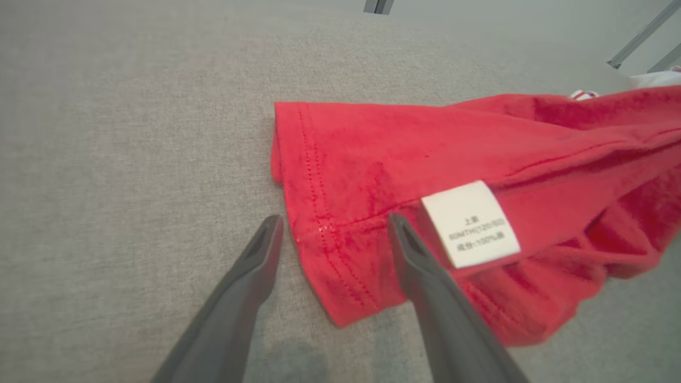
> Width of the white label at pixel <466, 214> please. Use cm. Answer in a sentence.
A grasp on the white label at pixel <466, 214> requires a jaw opening of about 2.7 cm.
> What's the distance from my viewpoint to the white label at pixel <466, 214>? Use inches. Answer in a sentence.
From the lens, the white label at pixel <466, 214> is about 4.1 in away.
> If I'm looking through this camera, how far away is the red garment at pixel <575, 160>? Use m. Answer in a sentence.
The distance between the lens and the red garment at pixel <575, 160> is 0.121 m.
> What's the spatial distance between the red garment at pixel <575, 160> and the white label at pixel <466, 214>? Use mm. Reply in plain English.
Straight-line distance, the red garment at pixel <575, 160> to the white label at pixel <466, 214>: 70 mm.
